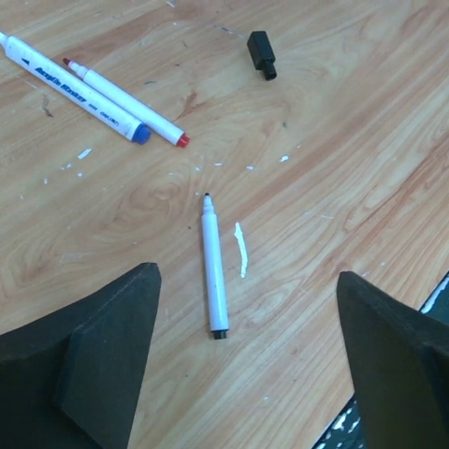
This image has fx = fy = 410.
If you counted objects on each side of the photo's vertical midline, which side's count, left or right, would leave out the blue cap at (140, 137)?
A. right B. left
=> A. right
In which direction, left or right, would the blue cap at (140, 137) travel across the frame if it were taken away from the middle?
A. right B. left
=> B. left
